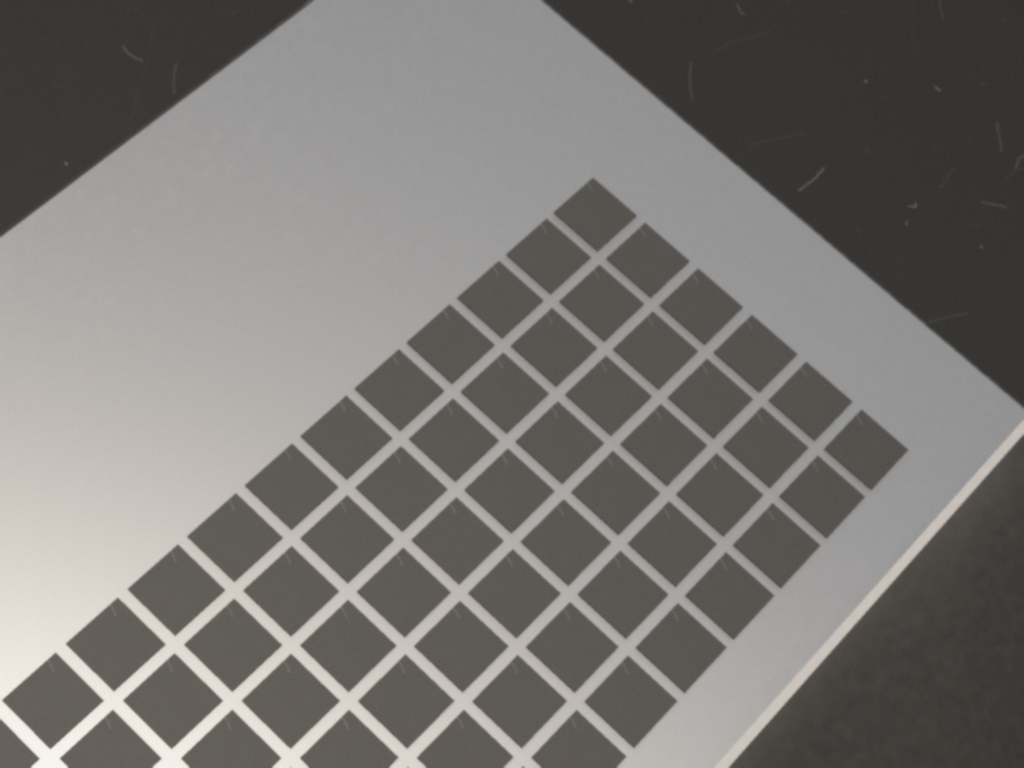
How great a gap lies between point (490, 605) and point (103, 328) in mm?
119

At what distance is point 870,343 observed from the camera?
51.8cm

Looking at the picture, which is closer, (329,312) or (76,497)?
(76,497)

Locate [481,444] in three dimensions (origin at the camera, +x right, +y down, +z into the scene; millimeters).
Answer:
(-8, 15, 486)

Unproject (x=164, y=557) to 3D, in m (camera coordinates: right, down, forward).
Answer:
(-0.082, 0.041, 0.461)

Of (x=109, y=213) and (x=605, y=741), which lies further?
(x=109, y=213)

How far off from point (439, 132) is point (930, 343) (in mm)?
144

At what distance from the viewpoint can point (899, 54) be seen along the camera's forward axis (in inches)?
22.74

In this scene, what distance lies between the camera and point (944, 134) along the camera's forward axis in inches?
22.34

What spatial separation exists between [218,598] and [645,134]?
0.177m

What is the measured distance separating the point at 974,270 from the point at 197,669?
0.246 metres

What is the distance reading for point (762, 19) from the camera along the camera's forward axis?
0.575 meters

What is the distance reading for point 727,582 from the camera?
0.481 m

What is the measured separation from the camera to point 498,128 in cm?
52.9

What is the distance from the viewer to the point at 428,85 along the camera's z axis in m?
0.532

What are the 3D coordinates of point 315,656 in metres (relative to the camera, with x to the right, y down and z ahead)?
(-0.046, 0.064, 0.456)

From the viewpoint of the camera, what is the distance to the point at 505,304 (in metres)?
0.505

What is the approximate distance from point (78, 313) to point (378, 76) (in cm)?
10.7

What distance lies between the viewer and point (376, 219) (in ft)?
1.676

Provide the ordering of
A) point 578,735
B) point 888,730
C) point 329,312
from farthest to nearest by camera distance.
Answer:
1. point 329,312
2. point 578,735
3. point 888,730

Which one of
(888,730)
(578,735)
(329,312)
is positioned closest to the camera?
(888,730)

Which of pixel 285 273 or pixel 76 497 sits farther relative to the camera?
pixel 285 273

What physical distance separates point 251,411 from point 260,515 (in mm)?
28
